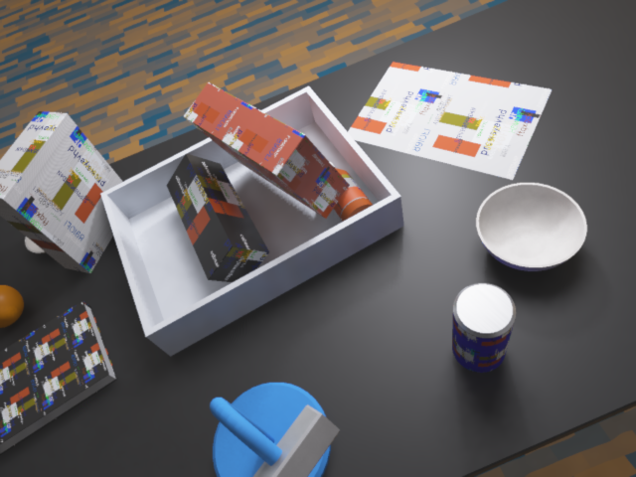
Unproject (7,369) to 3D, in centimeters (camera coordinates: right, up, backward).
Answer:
(-46.5, -19.6, -75.9)

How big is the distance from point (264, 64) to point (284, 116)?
5.396ft

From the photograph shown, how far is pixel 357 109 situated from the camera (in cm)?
94.1

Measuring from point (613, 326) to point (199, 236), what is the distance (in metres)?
0.575

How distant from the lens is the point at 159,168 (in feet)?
2.814

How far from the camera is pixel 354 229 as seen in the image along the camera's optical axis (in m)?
0.725

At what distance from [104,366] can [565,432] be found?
61.0 cm

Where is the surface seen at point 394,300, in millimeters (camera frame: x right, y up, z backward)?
(107, -88, -716)

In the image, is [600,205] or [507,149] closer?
[600,205]

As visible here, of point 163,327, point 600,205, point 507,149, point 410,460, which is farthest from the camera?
point 507,149

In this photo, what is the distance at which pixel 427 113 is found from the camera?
0.899 metres

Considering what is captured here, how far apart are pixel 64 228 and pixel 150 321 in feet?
0.746

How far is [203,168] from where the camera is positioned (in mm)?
822

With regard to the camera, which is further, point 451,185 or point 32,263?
point 32,263

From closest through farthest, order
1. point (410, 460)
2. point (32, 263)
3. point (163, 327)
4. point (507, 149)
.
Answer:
point (410, 460) → point (163, 327) → point (507, 149) → point (32, 263)

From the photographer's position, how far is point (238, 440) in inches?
25.03

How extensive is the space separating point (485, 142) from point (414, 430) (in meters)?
0.477

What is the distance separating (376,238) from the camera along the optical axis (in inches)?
30.35

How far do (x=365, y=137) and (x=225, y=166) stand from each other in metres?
0.258

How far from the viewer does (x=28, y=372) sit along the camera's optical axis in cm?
74.8

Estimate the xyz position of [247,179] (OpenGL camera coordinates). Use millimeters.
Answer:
(-124, 105, -898)

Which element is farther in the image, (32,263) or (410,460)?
(32,263)

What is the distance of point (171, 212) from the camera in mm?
893
